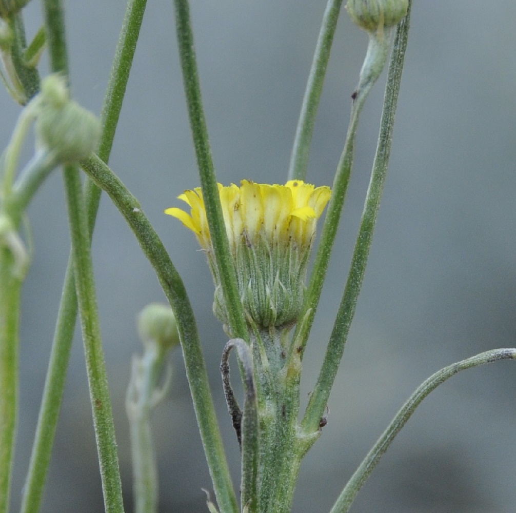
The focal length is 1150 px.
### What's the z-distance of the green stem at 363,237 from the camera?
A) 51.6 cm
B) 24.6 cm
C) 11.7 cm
C

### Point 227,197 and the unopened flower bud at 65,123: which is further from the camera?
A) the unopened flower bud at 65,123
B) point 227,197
B

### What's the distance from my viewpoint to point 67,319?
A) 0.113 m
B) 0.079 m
A

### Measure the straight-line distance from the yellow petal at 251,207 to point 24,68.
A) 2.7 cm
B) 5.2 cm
A

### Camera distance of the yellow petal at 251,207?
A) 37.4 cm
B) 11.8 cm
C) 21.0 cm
B

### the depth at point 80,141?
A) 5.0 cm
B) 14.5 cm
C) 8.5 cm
C

